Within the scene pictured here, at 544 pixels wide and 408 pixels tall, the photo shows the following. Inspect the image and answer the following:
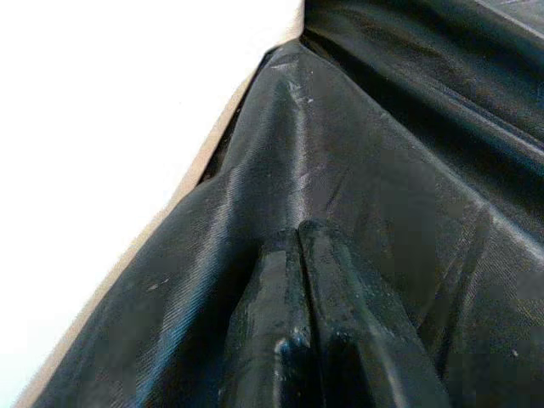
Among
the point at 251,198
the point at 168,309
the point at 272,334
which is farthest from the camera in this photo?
the point at 251,198

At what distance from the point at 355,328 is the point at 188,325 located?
0.037 m

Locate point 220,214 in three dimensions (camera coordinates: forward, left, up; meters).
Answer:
(0.095, 0.014, -0.004)

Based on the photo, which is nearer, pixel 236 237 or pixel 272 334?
pixel 272 334

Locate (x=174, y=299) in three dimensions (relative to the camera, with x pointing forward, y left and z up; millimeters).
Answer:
(78, 22, -22)

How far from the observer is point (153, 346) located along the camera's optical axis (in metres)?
0.070

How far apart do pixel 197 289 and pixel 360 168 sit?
0.234 ft

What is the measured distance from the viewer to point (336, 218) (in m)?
0.111

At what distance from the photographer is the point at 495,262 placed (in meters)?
0.086

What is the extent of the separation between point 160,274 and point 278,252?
3.1cm

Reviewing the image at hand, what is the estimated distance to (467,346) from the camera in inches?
3.12

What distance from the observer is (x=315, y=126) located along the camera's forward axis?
13.6 centimetres

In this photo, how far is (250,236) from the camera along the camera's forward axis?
0.096 m

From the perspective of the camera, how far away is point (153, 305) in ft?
0.251

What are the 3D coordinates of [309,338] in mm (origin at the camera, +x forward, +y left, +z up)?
(59, -6, -23)

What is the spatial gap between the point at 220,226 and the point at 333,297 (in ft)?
0.134

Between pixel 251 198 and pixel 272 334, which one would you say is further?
pixel 251 198

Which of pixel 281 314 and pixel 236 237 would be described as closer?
pixel 281 314

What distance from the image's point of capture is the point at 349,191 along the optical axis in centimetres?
11.8

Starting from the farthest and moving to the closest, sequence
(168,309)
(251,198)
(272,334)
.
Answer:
(251,198)
(168,309)
(272,334)

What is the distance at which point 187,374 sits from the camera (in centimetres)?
7.1

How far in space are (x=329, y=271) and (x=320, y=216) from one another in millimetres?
45
